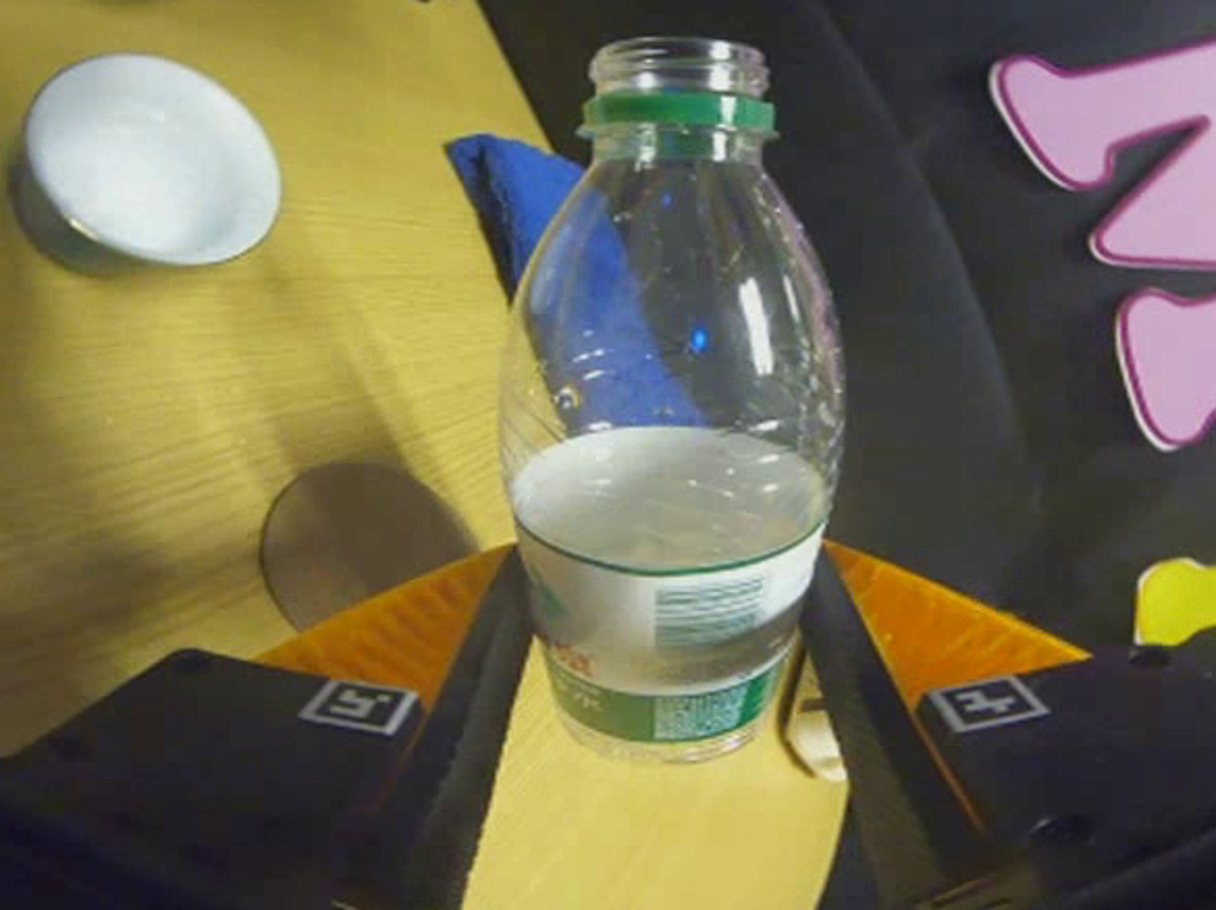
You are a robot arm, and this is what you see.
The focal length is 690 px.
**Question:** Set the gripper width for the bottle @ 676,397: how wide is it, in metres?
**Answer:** The bottle @ 676,397: about 0.057m.

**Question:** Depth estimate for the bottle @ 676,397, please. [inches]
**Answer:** It's about 4.0in away.

